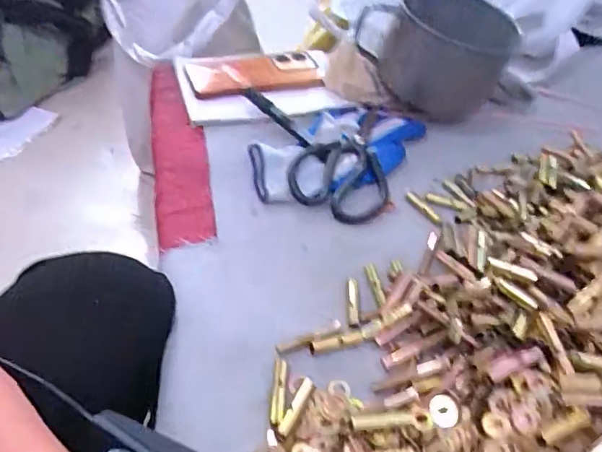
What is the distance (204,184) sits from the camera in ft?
1.67

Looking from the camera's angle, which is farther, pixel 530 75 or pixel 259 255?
pixel 530 75

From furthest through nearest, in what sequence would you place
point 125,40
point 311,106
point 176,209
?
point 125,40
point 311,106
point 176,209

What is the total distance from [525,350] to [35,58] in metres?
1.23

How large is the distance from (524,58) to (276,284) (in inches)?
17.41

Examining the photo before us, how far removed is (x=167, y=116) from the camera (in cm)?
58.7

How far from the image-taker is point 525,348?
1.224ft

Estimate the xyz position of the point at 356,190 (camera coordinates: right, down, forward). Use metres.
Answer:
(0.055, -0.035, 0.522)

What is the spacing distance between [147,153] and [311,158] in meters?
0.72

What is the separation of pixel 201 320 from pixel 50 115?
929 mm

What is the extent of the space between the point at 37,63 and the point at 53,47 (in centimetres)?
5.2

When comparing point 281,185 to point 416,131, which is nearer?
point 281,185

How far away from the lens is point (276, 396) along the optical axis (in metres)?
0.36

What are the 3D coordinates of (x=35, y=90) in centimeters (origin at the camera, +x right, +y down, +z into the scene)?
(-62.6, -31.9, 125.8)

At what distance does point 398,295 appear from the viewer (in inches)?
16.40

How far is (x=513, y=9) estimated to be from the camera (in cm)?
65.7

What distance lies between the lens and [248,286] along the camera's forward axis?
42.7 cm

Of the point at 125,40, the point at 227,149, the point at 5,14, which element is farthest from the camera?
the point at 5,14

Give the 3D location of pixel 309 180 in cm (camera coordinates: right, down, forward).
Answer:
(0.8, -4.4, 51.5)

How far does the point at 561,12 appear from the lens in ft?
2.17

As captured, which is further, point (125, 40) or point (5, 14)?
point (5, 14)

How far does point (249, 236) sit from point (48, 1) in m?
0.92

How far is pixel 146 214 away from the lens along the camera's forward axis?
1131 millimetres
